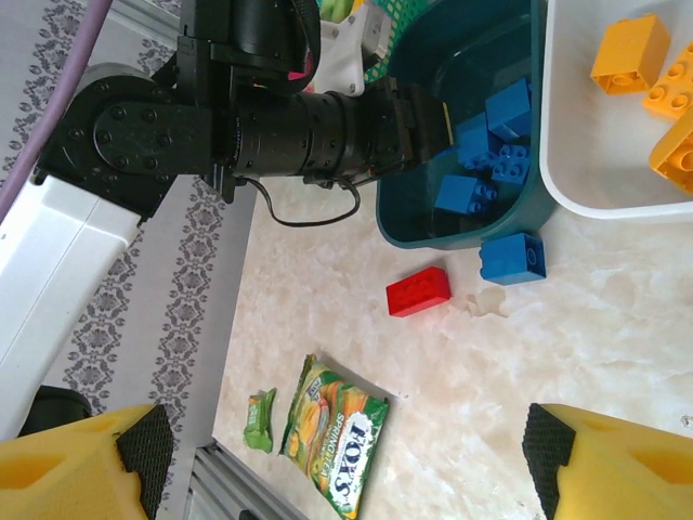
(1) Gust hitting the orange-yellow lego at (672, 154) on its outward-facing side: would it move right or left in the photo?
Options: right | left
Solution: left
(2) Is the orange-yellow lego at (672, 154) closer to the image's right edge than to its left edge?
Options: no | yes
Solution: yes
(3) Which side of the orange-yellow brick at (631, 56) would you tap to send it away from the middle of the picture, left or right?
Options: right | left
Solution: left
